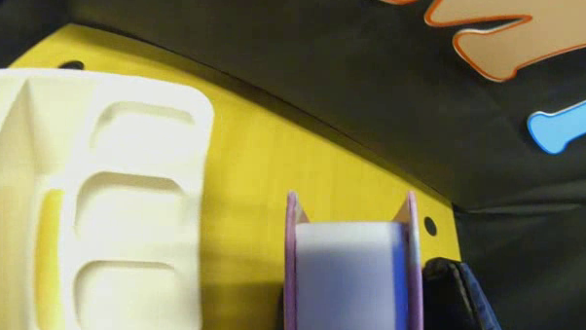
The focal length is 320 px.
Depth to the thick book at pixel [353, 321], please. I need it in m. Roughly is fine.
Estimated at 0.07 m.
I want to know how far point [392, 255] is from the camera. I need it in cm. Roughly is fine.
Roughly 8 cm.
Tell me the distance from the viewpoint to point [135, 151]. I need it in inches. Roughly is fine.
About 9 in.
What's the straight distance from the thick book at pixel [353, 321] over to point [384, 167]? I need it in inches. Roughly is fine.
About 26 in apart.
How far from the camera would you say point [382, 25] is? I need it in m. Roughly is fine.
It's about 0.36 m away.
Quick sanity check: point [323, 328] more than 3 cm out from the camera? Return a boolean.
True
